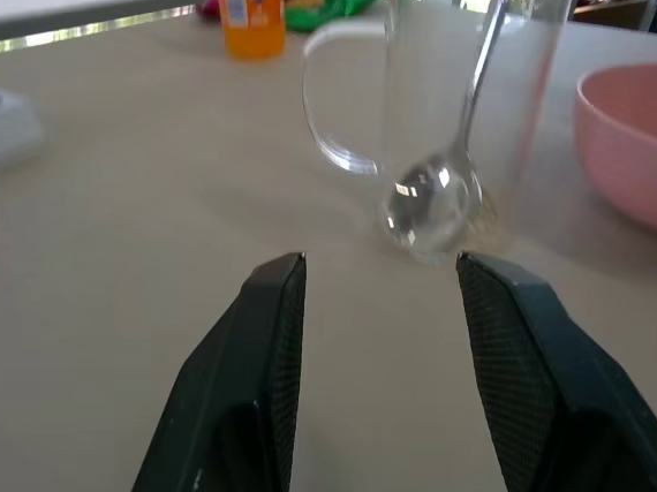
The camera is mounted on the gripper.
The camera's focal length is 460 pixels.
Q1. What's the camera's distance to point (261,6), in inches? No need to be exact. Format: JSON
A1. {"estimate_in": 16}

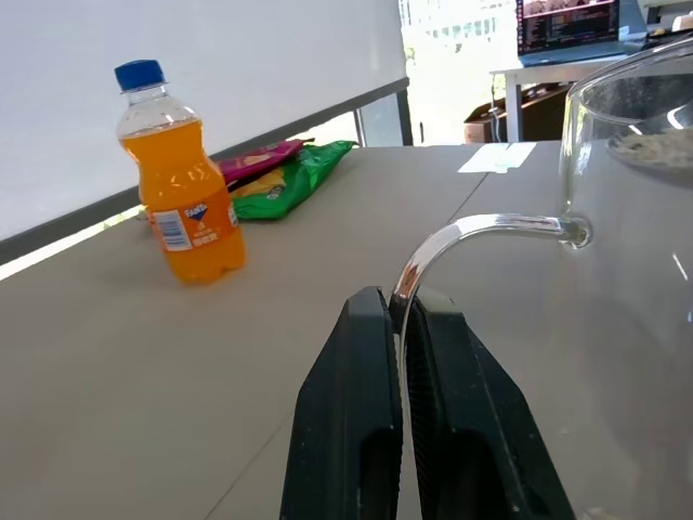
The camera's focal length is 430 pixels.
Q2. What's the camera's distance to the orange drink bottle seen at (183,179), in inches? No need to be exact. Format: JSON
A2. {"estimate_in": 12}

